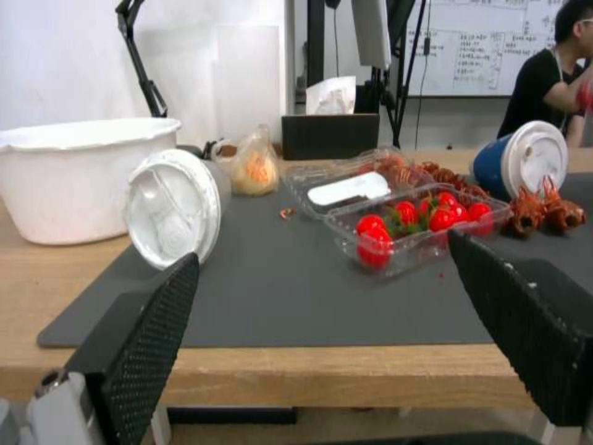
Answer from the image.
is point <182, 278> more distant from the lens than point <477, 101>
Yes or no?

no

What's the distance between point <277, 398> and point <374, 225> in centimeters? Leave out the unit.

17.2

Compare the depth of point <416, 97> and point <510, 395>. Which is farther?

point <416, 97>

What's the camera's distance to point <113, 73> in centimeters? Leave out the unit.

79.3

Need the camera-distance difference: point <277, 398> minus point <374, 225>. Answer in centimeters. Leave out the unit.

-11.5

